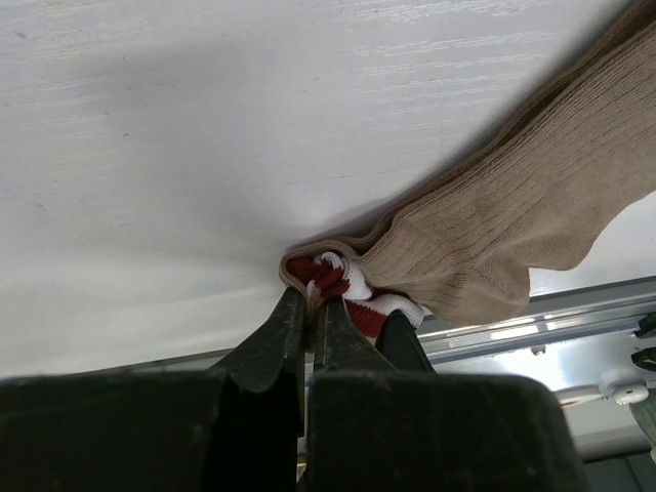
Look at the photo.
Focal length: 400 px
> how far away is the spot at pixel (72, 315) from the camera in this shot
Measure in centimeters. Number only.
16
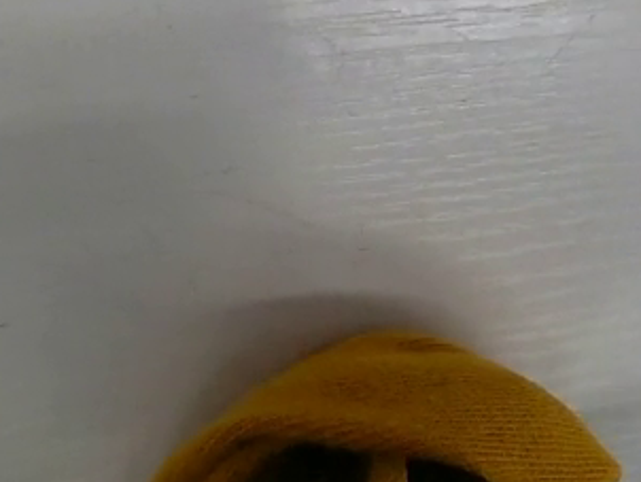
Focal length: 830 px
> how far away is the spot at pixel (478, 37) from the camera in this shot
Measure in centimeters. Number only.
11
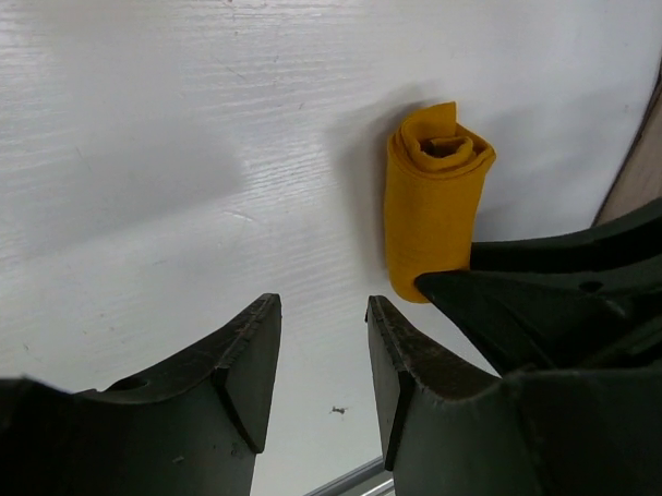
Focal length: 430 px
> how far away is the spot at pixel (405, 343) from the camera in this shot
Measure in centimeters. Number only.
9
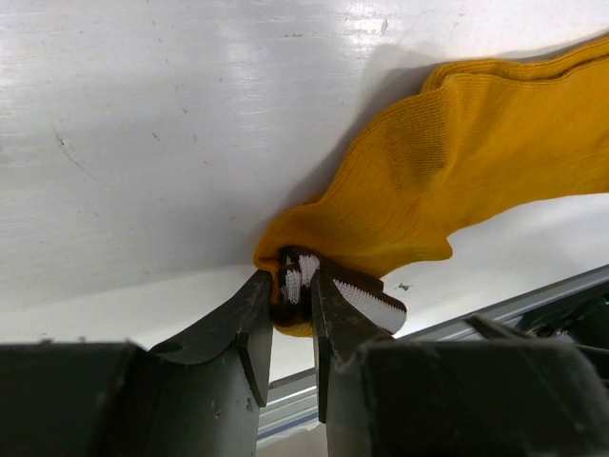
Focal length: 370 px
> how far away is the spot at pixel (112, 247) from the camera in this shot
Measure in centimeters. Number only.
12
